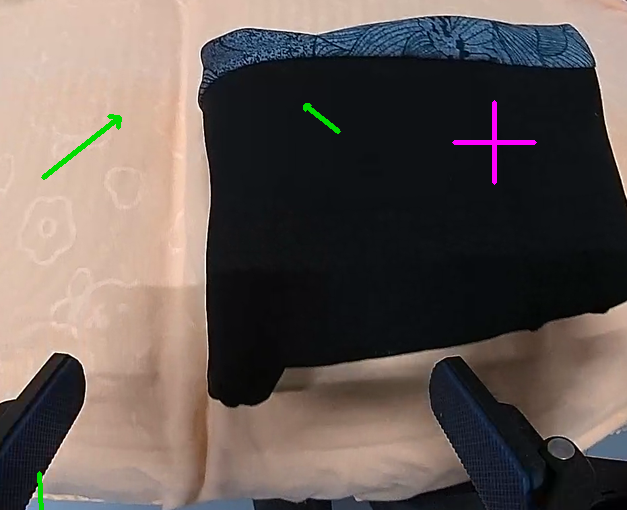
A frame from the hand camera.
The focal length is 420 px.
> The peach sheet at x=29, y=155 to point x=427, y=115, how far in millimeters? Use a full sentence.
Going straight from the peach sheet at x=29, y=155 to point x=427, y=115 covers 289 mm.
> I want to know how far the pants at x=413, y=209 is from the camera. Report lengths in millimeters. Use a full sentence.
From the look of it, the pants at x=413, y=209 are 197 mm from the camera.
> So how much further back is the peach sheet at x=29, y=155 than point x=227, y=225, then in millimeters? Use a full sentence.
Subtracting the depth of point x=227, y=225 from that of the peach sheet at x=29, y=155 gives 72 mm.
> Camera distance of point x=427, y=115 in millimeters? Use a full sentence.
The depth of point x=427, y=115 is 204 mm.
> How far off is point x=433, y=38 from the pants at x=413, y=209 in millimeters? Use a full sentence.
The segment joining the pants at x=413, y=209 and point x=433, y=38 has a length of 106 mm.
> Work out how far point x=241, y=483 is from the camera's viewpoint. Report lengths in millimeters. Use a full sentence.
Point x=241, y=483 sits 269 mm from the camera.
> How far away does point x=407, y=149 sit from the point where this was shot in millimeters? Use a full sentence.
From the lens, point x=407, y=149 is about 201 mm away.
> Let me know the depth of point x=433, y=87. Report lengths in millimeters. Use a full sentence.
The distance from the camera to point x=433, y=87 is 207 mm.
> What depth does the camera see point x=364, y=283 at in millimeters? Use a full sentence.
From the look of it, point x=364, y=283 is 192 mm from the camera.
